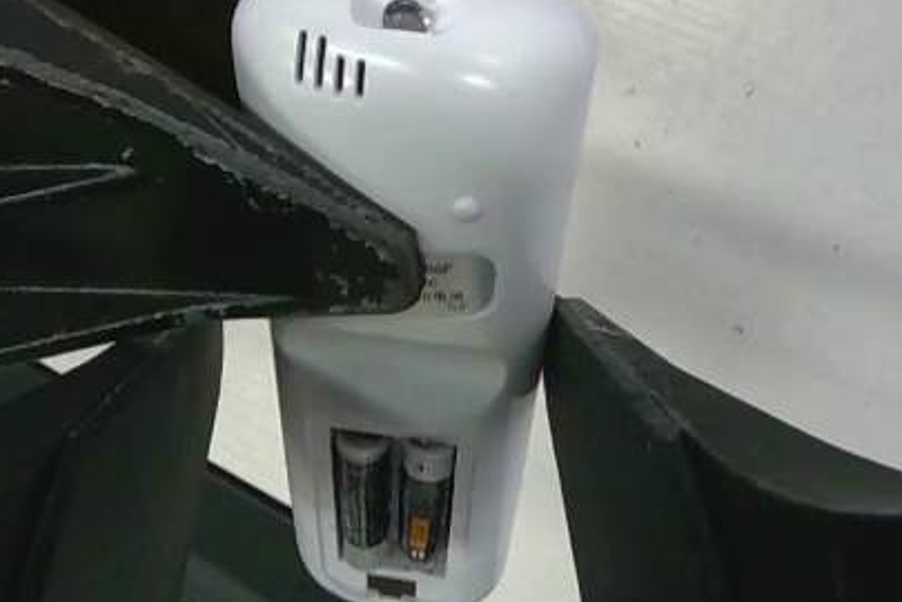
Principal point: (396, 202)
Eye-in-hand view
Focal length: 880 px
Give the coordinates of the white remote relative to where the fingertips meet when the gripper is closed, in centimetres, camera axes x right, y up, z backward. (0.5, 2.5, 4.8)
